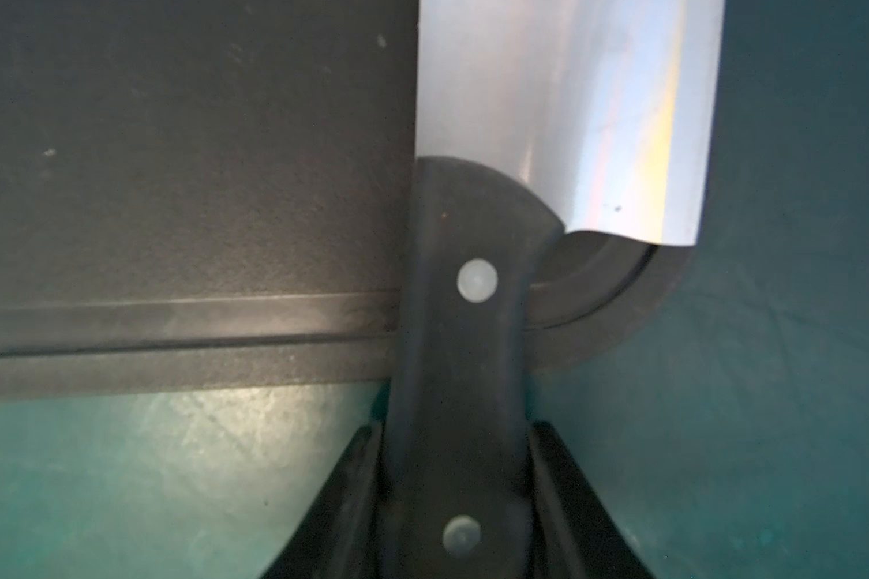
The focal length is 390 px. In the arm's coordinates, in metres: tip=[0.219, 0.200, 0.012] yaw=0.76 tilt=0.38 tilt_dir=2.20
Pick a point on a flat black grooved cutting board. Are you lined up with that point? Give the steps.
Flat black grooved cutting board: at (127, 85)
Going straight down, the gripper lands at: (442, 460)
Error right in the picture ≈ -0.071 m
Error up in the picture ≈ 0.082 m
Picture right, in the arm's axes = (cos(yaw), sin(yaw)) = (cos(0.76), sin(0.76)) = (0.725, 0.689)
Picture up, in the arm's axes = (-sin(yaw), cos(yaw)) = (-0.689, 0.725)
Move = error right × picture right + error up × picture up = -0.071 × (0.725, 0.689) + 0.082 × (-0.689, 0.725) = (-0.108, 0.011) m
New position = tip + move = (0.219, 0.200) + (-0.108, 0.011) = (0.111, 0.211) m
Distance to move = √((-0.108)² + 0.011²) = 0.109 m
Lined up (within 0.02 m)? 0.109 ≥ 0.02, so no
